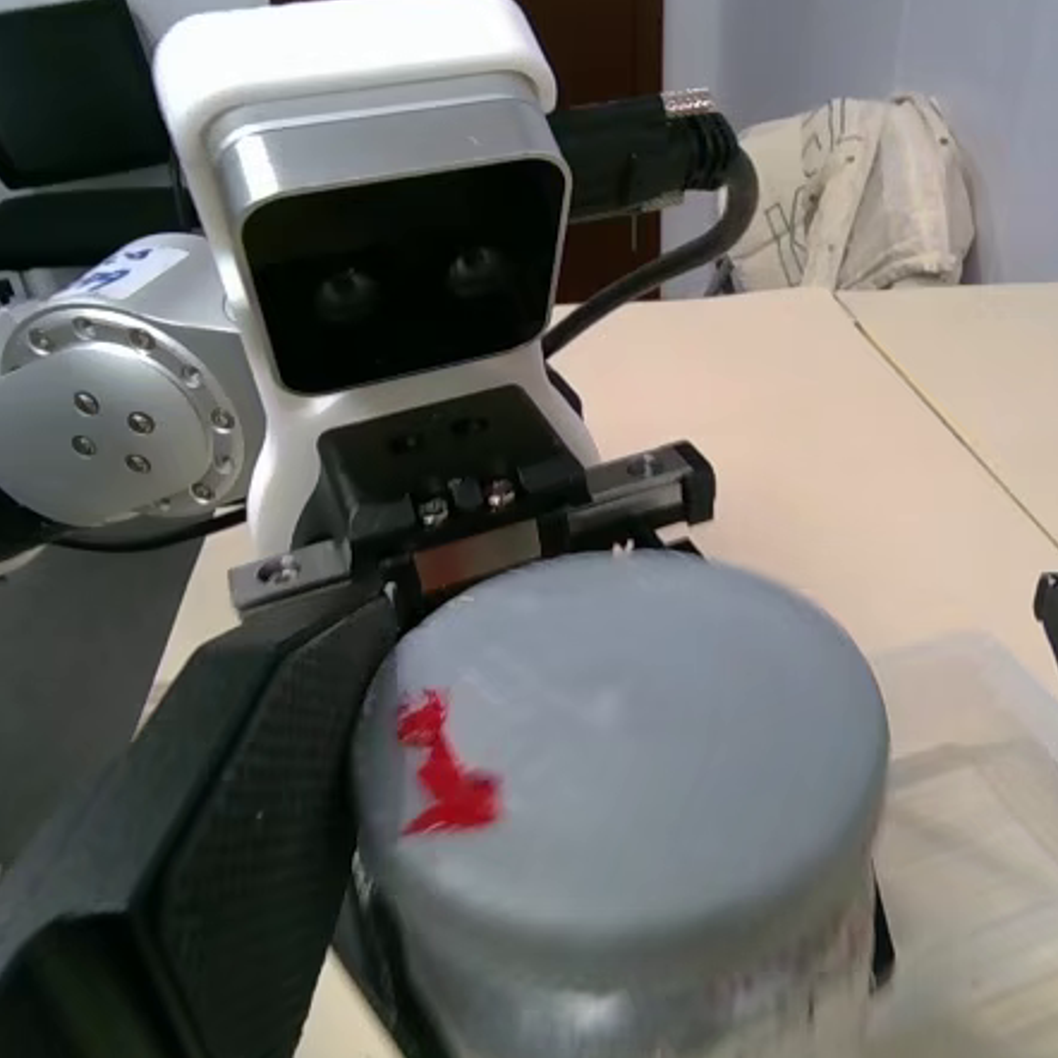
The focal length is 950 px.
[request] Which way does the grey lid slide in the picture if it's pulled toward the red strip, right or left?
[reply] left
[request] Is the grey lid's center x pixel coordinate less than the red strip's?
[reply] no
